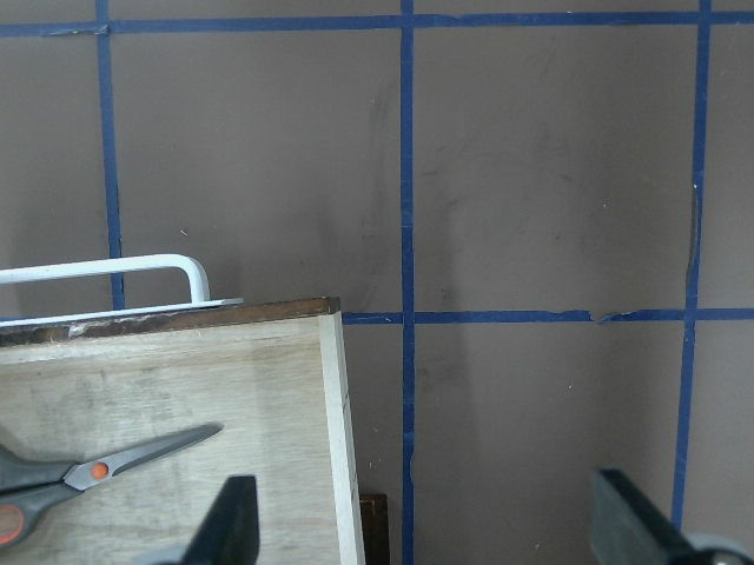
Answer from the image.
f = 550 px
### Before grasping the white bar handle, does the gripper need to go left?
yes

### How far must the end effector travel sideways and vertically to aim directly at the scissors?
left: 23.6 centimetres, down: 9.0 centimetres

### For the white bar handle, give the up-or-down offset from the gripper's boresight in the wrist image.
up: 5.2 centimetres

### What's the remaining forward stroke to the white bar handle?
16.2 centimetres

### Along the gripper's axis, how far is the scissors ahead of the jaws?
17.7 centimetres

